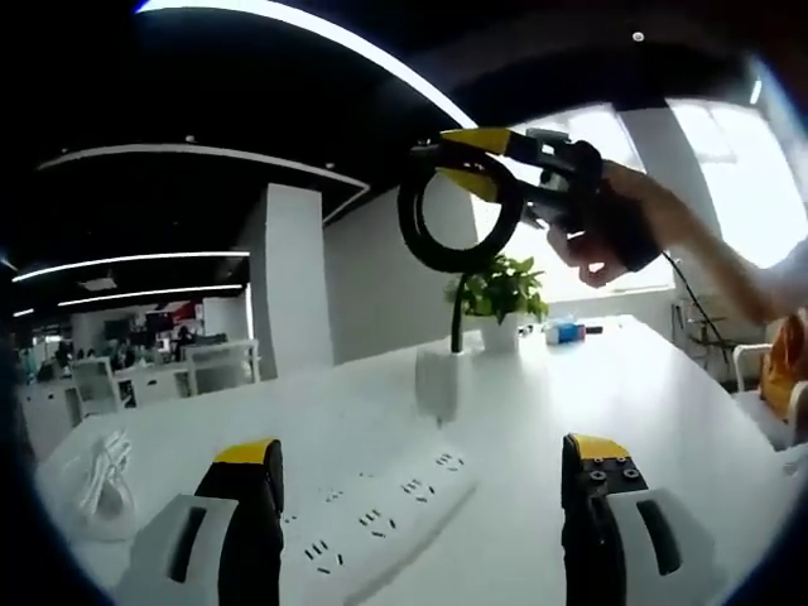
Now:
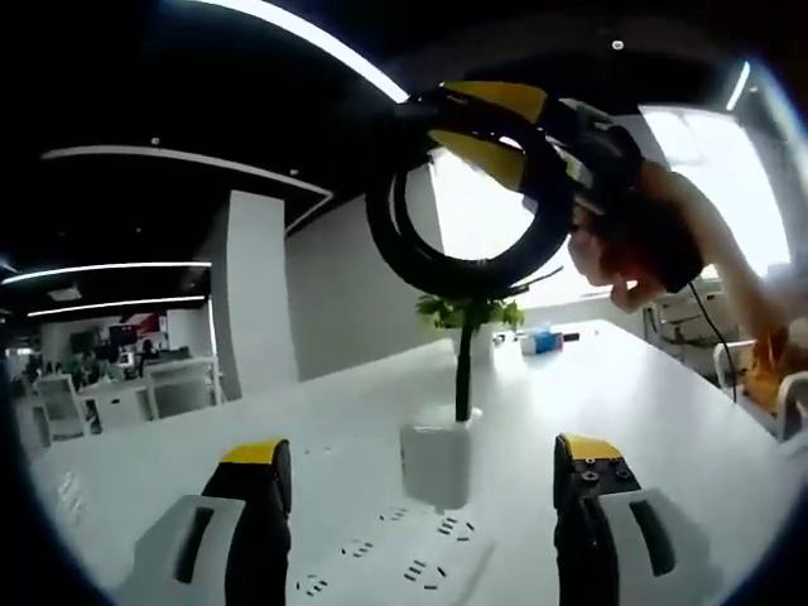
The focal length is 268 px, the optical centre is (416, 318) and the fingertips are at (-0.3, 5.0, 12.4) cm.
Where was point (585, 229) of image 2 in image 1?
[554, 225]
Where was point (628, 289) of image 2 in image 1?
[591, 271]
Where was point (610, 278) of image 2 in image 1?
[576, 262]
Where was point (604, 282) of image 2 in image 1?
[573, 266]
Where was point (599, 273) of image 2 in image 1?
[568, 259]
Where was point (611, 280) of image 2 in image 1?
[577, 264]
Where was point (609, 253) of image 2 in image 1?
[577, 244]
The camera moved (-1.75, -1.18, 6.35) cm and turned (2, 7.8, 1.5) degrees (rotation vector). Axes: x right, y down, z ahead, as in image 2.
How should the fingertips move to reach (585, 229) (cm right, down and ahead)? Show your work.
In image 1: (554, 225)
Lens distortion: too large to triangulate
Depth by eye ≈ 13.2 cm
Right of the camera ≈ 10.2 cm
Down from the camera ≈ -5.4 cm
Offset = (right, down, depth) − fingertips = (10.2, -5.4, 13.2) − (-0.3, 5.0, 12.4) = (10.5, -10.4, 0.8) cm
Between the fingers? no
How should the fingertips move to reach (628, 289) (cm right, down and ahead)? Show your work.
In image 1: (591, 271)
Lens distortion: too large to triangulate
Depth by eye ≈ 13.1 cm
Right of the camera ≈ 13.5 cm
Down from the camera ≈ -1.8 cm
Offset = (right, down, depth) − fingertips = (13.5, -1.8, 13.1) − (-0.3, 5.0, 12.4) = (13.8, -6.8, 0.7) cm
Between the fingers? no
